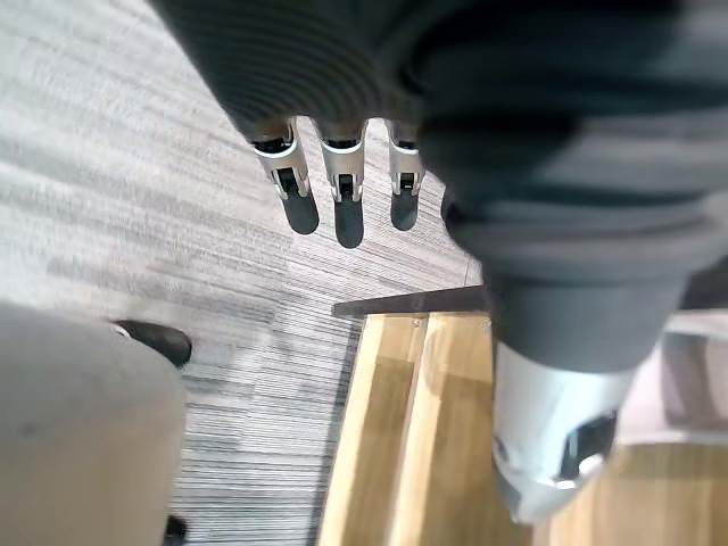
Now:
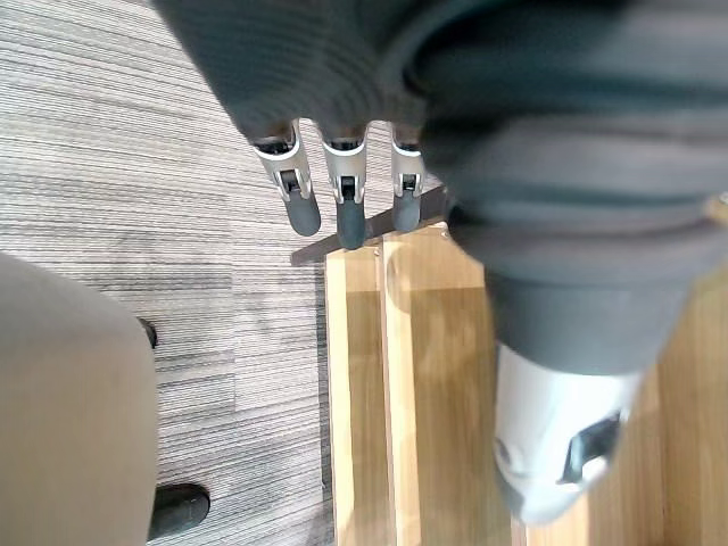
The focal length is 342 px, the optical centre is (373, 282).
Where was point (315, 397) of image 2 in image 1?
[319, 458]
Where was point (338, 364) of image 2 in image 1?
[350, 427]
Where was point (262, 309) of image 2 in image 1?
[292, 351]
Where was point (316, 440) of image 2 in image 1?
[308, 507]
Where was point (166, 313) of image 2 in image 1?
[206, 333]
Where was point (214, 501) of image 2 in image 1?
[189, 542]
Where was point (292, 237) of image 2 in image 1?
[340, 289]
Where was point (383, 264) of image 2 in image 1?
[424, 338]
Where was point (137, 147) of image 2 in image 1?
[229, 182]
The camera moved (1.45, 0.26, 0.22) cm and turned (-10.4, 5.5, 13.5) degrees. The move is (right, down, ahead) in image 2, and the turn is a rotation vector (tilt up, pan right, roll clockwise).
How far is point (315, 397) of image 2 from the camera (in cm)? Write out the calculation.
In image 1: (319, 458)
Lens distortion: small
Corrected for the turn = (319, 458) rotated by (10.4, -5.5, -13.5) degrees = (324, 398)
Shift in x = 324 - 315 = 9 px, too small to triangulate
Depth by eye ~ 62.1 cm
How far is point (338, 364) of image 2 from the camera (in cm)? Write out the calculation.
In image 1: (350, 427)
Lens distortion: small
Corrected for the turn = (350, 427) rotated by (10.4, -5.5, -13.5) degrees = (345, 364)
Shift in x = 345 - 338 = 7 px, too small to triangulate
Depth by eye ~ 53.3 cm
